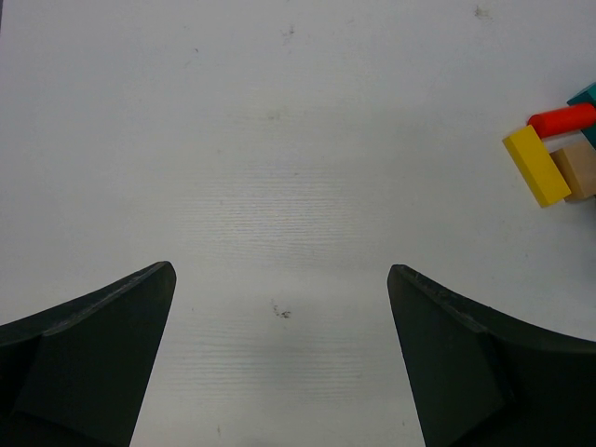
Compared with the fingertips, the red cylinder at column 578, row 116 sits off to the side by 26.6 centimetres right.
Aligning the TCP with the yellow bar at column 524, row 144 requires a shift to the right.
The yellow bar at column 524, row 144 has a depth from the camera of 33.7 centimetres.
In camera coordinates, the red cylinder at column 578, row 116 has a depth of 33.0 centimetres.
In the gripper's forward direction, the gap from the tips to the small tan block at column 574, row 160 measures 17.4 centimetres.
